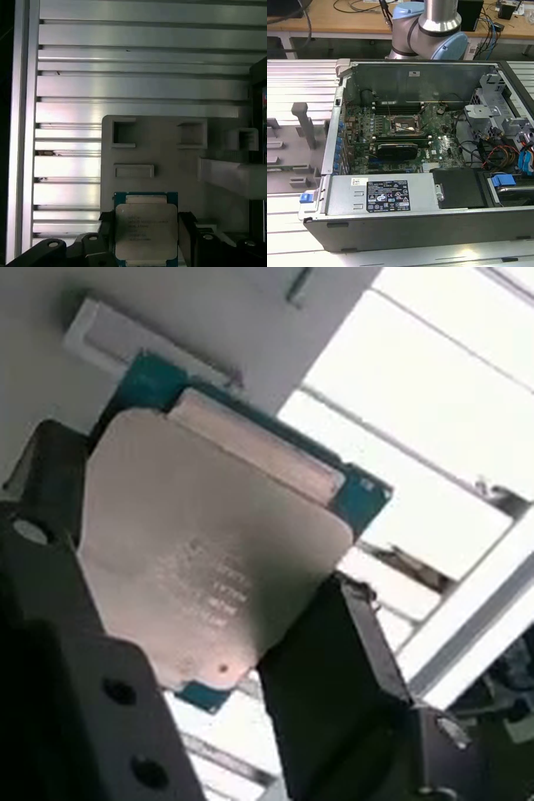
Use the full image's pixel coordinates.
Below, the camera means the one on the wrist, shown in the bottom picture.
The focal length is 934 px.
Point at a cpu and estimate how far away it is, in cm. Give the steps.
Pixel: (210, 559)
Opposite edges: (85, 472), (305, 604)
Size in pixels = √((305 − 85)² + (604 − 472)²) = 257 px
True size ≈ 4.1 cm
Depth = focal length × true size ÷ size in pixels = 934 × 4.1 ÷ 257 = 14.9 cm
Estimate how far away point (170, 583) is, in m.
0.148
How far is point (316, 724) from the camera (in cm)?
13.6
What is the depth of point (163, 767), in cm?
7.9
